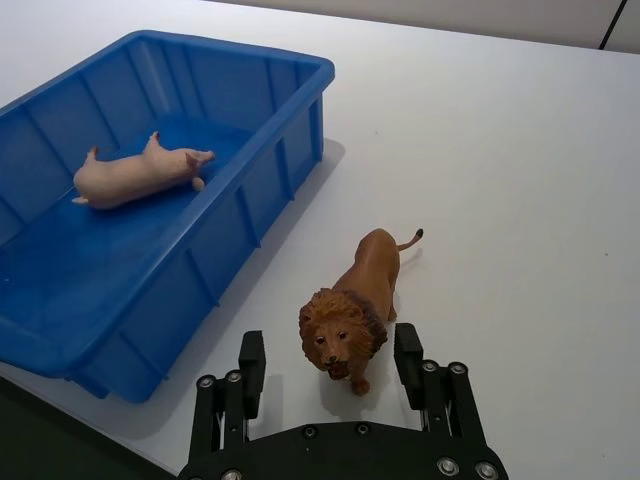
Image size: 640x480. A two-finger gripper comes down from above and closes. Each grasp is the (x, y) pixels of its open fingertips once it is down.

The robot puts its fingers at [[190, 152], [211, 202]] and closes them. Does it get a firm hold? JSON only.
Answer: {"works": true}

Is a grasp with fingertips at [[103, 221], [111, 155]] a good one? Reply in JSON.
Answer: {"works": false, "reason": "blocked"}

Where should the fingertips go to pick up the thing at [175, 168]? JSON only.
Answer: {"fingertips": [[164, 210], [166, 145]]}

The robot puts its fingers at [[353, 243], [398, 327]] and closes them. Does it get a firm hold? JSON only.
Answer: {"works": false, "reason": "slips"}

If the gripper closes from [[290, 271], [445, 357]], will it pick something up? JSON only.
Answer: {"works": true}

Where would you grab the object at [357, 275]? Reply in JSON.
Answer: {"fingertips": [[311, 283], [411, 327]]}

